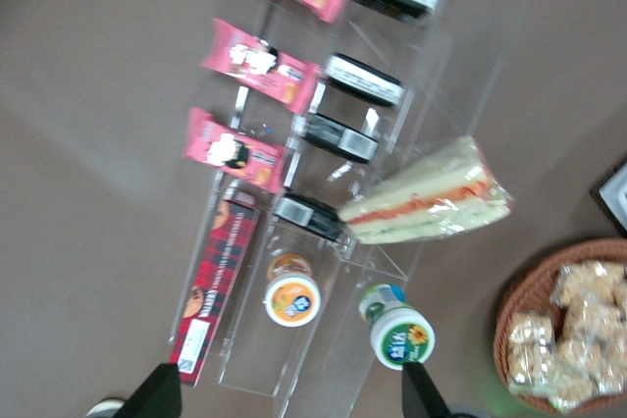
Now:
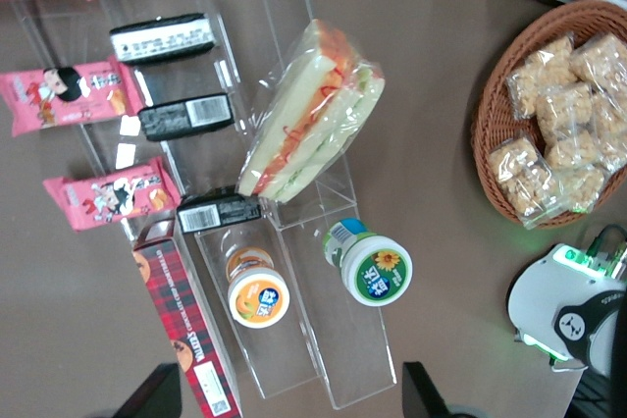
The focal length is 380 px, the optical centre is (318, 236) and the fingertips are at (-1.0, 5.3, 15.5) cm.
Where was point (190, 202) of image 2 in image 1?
[295, 196]
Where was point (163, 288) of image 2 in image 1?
[221, 242]
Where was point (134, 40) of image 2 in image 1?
[345, 68]
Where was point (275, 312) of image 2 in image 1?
[297, 318]
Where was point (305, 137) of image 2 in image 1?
[423, 210]
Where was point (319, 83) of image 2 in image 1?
[465, 183]
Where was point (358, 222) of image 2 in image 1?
[401, 294]
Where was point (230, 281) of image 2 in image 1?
[280, 272]
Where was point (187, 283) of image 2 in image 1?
[240, 251]
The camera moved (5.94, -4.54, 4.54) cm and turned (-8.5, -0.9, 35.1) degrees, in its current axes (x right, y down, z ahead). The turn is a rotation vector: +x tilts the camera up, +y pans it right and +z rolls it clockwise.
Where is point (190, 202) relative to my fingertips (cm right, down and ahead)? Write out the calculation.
In image 1: (295, 196)
Lens distortion: small
Corrected for the turn = (295, 196) rotated by (8.5, 0.9, -35.1) degrees = (264, 161)
Shift in x = 264 − 190 = 74 px
Pixels from centre = 264 − 318 = -54 px
Depth = (focal length × move right − pixels from centre × move ahead) / shift = (380 × 5.94 − (-54) × 4.54) / 74 = (2257.2 − (-245.16)) / 74 = 2502.36 / 74 = 33.8 cm
Right of the camera = (x − centre x) × depth / focal length = (190 − 318) × 33.8 / 380 = -11.4 cm
Down from the camera = (y − centre y) × depth / focal length = (202 − 236) × 33.8 / 380 = -3.0 cm
From the fingertips = (right, down, depth) − fingertips = (-11.4, -3.0, 33.8) − (-1.0, 5.3, 15.5) = (-10.4, -8.3, 18.3) cm
Is that point where the fingertips would close? no
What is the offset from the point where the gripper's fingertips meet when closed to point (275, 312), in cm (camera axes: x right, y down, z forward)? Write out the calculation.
In image 1: (297, 318)
Lens distortion: small
Corrected for the turn = (297, 318) rotated by (8.5, 0.9, -35.1) degrees = (336, 259)
Shift in x = 336 − 275 = 61 px
Pixels from centre = 336 − 318 = 18 px
Depth = (focal length × move right − pixels from centre × move ahead) / shift = (380 × 5.94 − 18 × 4.54) / 61 = (2257.2 − 81.72) / 61 = 2175.48 / 61 = 35.7 cm
Right of the camera = (x − centre x) × depth / focal length = (275 − 318) × 35.7 / 380 = -4.0 cm
Down from the camera = (y − centre y) × depth / focal length = (312 − 236) × 35.7 / 380 = 7.1 cm
From the fingertips = (right, down, depth) − fingertips = (-4.0, 7.1, 35.7) − (-1.0, 5.3, 15.5) = (-3.0, 1.8, 20.2) cm
Is that point where the fingertips would close? no
